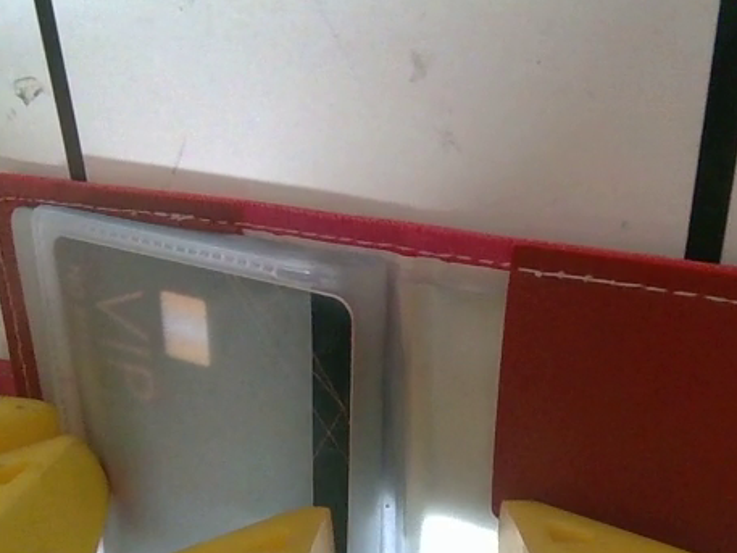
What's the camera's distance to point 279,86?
Roughly 3.6 in.
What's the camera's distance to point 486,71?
Roughly 3.0 in.
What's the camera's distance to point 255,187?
Roughly 3.8 in.
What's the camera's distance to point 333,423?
Roughly 3.5 in.
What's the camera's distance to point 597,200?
Roughly 3.0 in.
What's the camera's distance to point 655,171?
Roughly 2.8 in.
